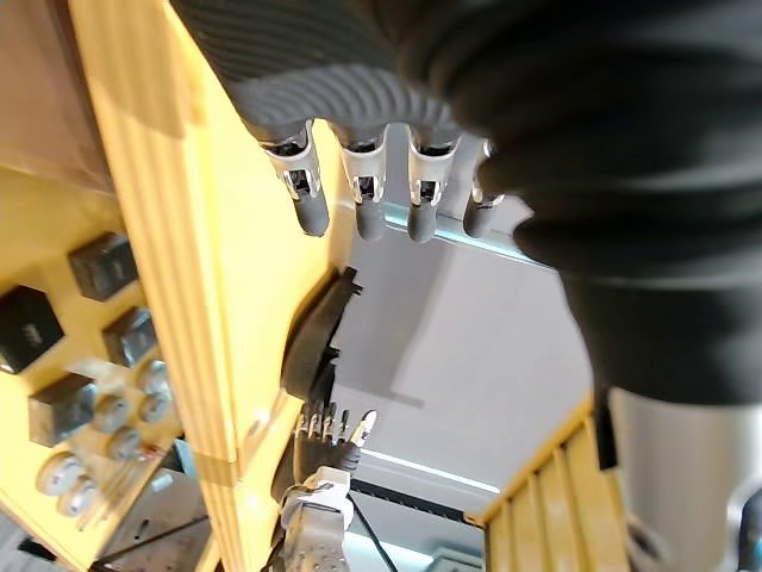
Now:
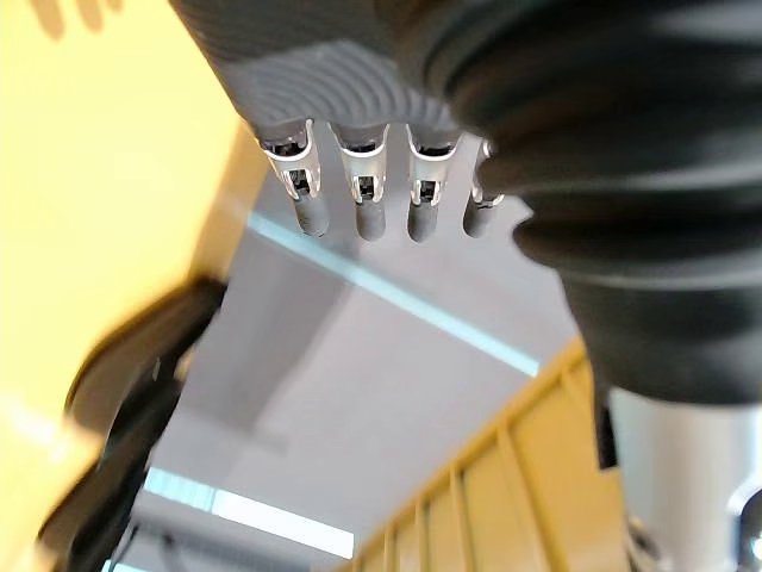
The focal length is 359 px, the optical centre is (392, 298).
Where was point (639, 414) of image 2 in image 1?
on the gripper
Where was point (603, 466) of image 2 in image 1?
on the gripper
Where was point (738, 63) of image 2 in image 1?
on the gripper
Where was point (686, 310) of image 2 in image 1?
on the gripper
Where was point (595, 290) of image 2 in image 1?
on the gripper
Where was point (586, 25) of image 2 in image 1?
on the gripper
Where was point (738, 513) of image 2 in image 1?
on the gripper
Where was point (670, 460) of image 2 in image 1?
on the gripper
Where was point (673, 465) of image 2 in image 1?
on the gripper
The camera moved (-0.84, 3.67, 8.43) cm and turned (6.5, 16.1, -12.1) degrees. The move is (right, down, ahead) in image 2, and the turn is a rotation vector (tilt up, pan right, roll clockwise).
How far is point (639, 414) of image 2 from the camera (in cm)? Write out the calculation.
Same point in image 1: it moves with the camera, so can't triangulate
Estimated depth ≈ 6.3 cm
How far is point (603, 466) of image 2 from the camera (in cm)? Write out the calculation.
Same point in image 1: it moves with the camera, so can't triangulate
Estimated depth ≈ 8.7 cm
